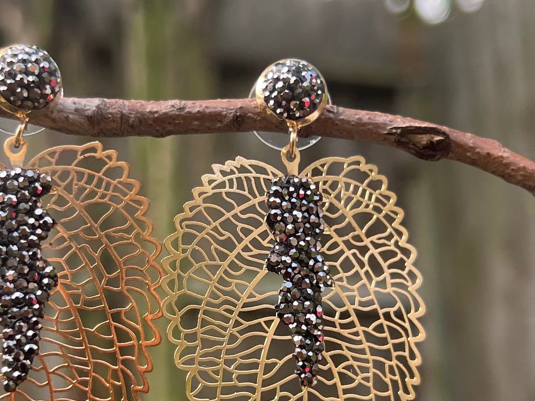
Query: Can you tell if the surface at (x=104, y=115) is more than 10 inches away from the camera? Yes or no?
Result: No.
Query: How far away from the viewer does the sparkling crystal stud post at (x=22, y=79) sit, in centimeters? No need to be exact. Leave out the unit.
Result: 13
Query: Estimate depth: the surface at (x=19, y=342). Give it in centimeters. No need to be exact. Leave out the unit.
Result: 13
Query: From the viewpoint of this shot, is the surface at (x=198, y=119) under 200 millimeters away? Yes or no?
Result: Yes.
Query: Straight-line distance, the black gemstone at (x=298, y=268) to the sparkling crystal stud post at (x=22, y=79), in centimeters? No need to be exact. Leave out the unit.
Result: 5
